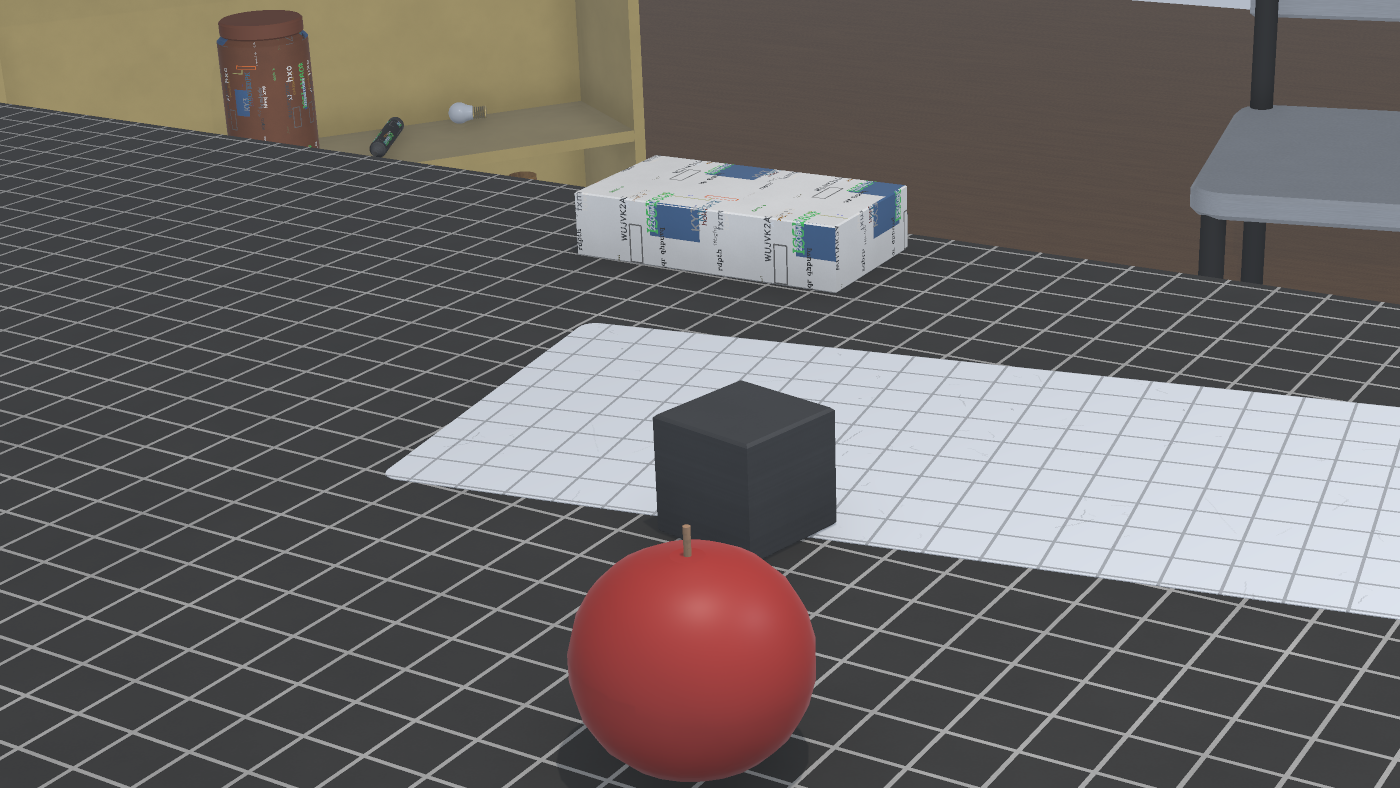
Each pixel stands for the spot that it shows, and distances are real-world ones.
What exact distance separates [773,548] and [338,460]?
8.66 inches

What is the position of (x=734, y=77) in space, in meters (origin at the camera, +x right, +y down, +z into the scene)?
(0.079, -0.722, 5.031)

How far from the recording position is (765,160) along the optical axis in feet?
14.28

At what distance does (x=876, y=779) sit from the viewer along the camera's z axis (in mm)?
707

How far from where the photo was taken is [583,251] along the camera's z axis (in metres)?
1.24

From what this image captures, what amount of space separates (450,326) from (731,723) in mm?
498

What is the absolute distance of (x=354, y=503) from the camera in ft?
3.04

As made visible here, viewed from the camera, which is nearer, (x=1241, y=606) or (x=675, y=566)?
(x=675, y=566)

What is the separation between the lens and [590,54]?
7.800 feet

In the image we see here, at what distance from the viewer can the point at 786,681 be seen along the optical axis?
682 millimetres

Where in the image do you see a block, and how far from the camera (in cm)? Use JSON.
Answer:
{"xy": [746, 468], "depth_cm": 84.0}

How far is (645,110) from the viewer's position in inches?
187.87

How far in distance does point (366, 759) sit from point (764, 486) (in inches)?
7.86

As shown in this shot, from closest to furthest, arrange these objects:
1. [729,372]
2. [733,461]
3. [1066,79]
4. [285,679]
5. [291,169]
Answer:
[285,679], [733,461], [729,372], [291,169], [1066,79]

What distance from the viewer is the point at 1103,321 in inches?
43.44

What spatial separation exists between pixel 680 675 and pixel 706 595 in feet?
0.09

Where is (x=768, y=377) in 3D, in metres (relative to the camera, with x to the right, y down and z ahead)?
(0.033, -0.008, 1.047)

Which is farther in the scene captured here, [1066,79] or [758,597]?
[1066,79]
